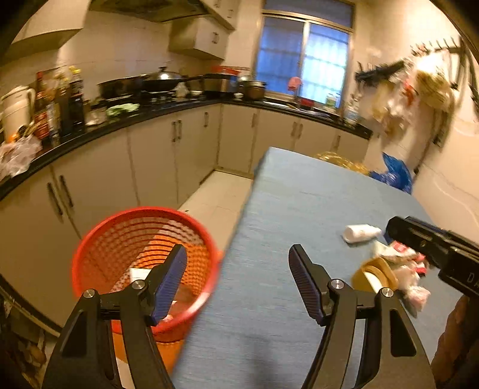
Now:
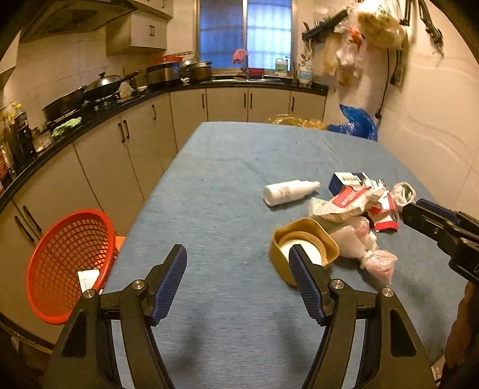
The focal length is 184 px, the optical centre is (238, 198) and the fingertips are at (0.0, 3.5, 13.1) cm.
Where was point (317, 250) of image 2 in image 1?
[379, 282]
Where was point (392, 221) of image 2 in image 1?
[423, 267]
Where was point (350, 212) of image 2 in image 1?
[408, 256]
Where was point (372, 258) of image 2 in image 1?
[413, 291]
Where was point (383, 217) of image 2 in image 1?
[419, 263]
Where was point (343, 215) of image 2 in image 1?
[402, 258]
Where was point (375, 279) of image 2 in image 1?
[413, 306]
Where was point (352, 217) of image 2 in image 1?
[407, 260]
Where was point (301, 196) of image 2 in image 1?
[368, 238]
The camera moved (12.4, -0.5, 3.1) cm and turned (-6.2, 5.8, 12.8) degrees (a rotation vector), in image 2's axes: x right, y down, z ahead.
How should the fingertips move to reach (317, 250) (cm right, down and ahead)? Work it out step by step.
Same point in image 1: (379, 282)
Lens distortion: too large to triangulate
Depth by eye ≈ 19.3 cm
Right of the camera ≈ 9.2 cm
Down from the camera ≈ 6.0 cm
Offset = (right, down, depth) - fingertips = (9.2, 6.0, 19.3) - (0.0, 3.5, 13.1) = (9.2, 2.5, 6.2) cm
Between the fingers? no
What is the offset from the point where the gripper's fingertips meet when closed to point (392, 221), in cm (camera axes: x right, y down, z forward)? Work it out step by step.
Same point in image 1: (423, 267)
Lens distortion: too large to triangulate
Depth by eye ≈ 21.8 cm
Right of the camera ≈ 24.9 cm
Down from the camera ≈ 3.7 cm
Offset = (right, down, depth) - fingertips = (24.9, 3.7, 21.8) - (0.0, 3.5, 13.1) = (24.9, 0.2, 8.7) cm
Between the fingers? no
